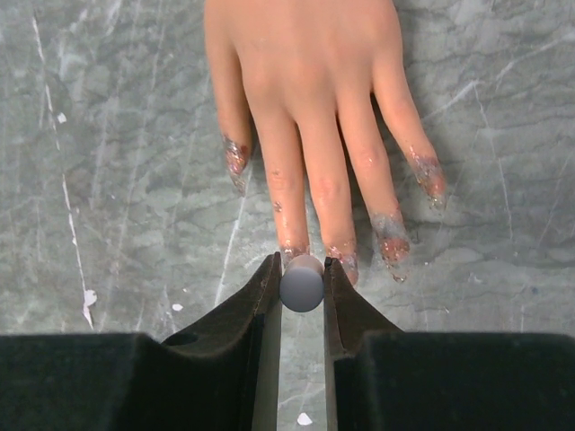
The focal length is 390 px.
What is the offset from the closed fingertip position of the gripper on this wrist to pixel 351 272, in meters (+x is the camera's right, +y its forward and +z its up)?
(0.024, 0.032, -0.009)

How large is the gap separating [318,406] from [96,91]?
232 millimetres

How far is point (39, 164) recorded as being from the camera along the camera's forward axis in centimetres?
28.2

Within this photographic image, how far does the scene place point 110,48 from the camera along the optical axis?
0.757 feet

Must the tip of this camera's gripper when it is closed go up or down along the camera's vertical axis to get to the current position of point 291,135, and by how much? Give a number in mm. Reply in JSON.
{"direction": "up", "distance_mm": 53}

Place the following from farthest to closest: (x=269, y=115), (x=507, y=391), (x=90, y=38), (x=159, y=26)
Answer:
(x=90, y=38)
(x=159, y=26)
(x=269, y=115)
(x=507, y=391)

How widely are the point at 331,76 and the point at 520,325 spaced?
0.457 ft

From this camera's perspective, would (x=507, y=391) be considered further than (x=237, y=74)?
No

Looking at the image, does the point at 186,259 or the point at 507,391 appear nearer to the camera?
the point at 507,391

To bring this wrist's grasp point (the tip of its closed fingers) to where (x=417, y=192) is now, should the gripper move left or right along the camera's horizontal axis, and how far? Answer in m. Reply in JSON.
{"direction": "right", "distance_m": 0.054}

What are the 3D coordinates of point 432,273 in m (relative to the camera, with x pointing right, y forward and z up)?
(0.070, 0.182, -0.028)

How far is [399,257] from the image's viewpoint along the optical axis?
0.166 meters

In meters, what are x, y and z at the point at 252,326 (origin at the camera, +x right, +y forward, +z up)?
(-0.007, 0.084, -0.024)

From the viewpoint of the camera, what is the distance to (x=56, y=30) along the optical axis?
0.245 meters

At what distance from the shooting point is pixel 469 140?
161 mm

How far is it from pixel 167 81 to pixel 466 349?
0.728ft

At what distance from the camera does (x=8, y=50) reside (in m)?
0.267

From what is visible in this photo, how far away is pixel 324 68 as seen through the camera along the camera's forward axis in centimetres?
15.1

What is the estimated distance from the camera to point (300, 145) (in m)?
0.175

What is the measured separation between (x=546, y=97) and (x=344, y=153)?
3.33 inches

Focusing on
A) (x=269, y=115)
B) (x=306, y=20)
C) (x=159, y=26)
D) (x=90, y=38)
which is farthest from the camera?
(x=90, y=38)

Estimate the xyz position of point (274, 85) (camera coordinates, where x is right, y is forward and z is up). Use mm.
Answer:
(-5, 160, 53)

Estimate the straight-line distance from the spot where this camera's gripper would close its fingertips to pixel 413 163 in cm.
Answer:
6.1

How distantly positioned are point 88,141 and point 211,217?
99mm

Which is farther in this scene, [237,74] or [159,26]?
[159,26]

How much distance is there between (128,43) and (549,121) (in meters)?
0.217

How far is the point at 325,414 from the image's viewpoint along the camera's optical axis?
0.757 feet
